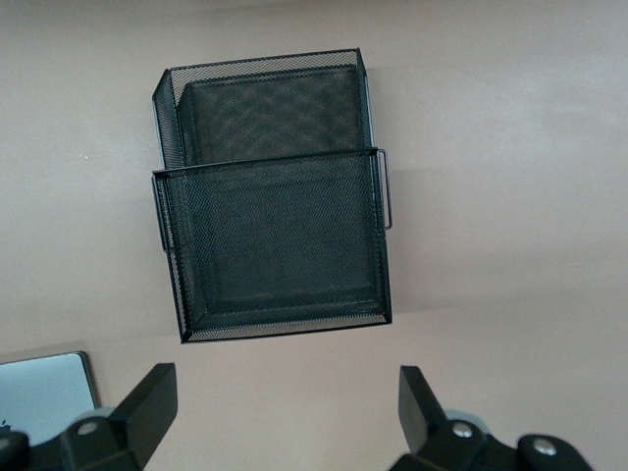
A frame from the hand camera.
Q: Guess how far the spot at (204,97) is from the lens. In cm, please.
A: 54.5 cm.
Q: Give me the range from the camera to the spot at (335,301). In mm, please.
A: 577 mm.
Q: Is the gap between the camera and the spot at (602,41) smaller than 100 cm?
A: Yes.
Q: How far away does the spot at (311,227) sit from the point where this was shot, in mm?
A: 564 mm.
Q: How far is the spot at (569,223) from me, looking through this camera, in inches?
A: 22.4 in.
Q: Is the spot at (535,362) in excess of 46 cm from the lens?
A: Yes.
